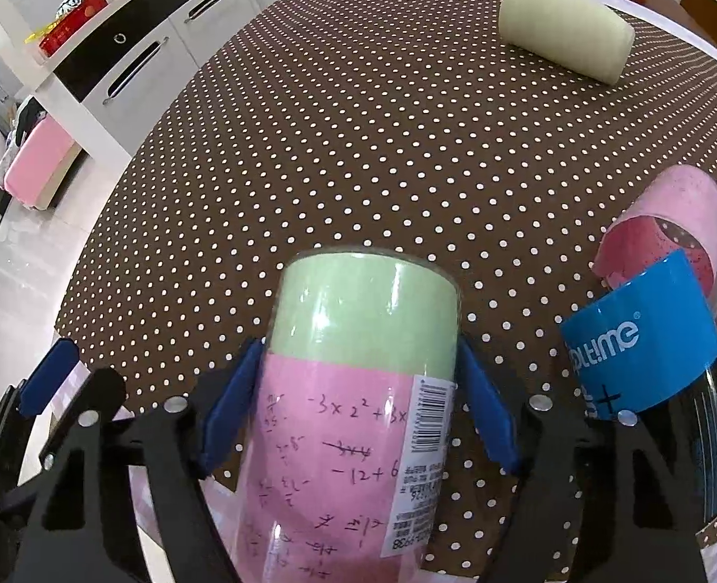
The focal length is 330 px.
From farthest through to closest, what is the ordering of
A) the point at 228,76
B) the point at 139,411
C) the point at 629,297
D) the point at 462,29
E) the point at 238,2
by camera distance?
the point at 238,2
the point at 228,76
the point at 462,29
the point at 139,411
the point at 629,297

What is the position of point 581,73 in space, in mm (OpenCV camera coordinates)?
(182, -168, 170)

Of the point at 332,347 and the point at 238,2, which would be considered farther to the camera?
the point at 238,2

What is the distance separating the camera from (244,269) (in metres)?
0.178

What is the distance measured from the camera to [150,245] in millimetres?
203

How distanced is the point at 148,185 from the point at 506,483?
322mm

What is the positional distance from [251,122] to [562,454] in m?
0.273

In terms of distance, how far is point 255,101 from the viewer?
23.4cm

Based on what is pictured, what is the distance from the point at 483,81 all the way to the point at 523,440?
0.763 feet

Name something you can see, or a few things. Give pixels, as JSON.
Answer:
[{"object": "pink cup", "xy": [684, 214]}, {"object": "blue-banded black bottle", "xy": [647, 352]}, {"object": "clear cylindrical cup", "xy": [362, 405]}]

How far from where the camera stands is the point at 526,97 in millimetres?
179

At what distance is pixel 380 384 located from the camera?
83 mm

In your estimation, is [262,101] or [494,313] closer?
[494,313]

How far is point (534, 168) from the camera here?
0.528 ft

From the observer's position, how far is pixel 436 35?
0.223 metres

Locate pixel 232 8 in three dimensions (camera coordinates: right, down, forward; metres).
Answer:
(-0.516, -1.111, 0.855)

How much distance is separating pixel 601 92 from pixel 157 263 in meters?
0.363

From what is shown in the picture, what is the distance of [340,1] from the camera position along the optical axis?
11.32 inches
